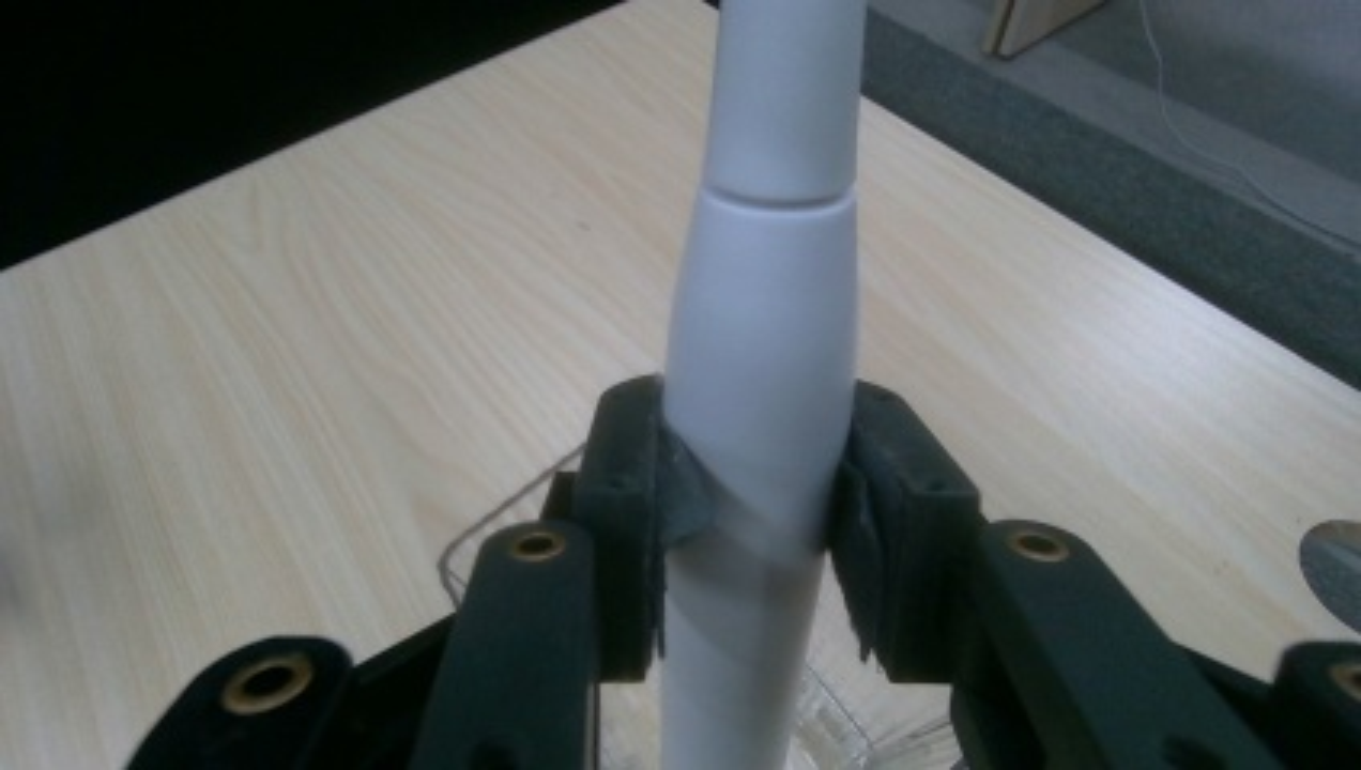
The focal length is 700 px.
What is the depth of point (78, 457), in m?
0.321
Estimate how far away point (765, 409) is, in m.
0.082
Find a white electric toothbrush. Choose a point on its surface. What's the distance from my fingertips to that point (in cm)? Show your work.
Where the fingertips would meet: pixel (734, 425), depth ≈ 11.2 cm
White electric toothbrush: pixel (759, 386), depth ≈ 8.1 cm
Forward = object depth - fingertip depth = 8.1 - 11.2 = -3.1 cm
Right of the fingertips ≈ 0.0 cm
Down from the fingertips ≈ -0.6 cm
Straight-line distance = sqrt(forward^2 + right^2 + down^2) = sqrt((-3.1)^2 + 0.0^2 + (-0.6)^2) = 3.2 cm
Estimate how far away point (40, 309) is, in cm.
37.5
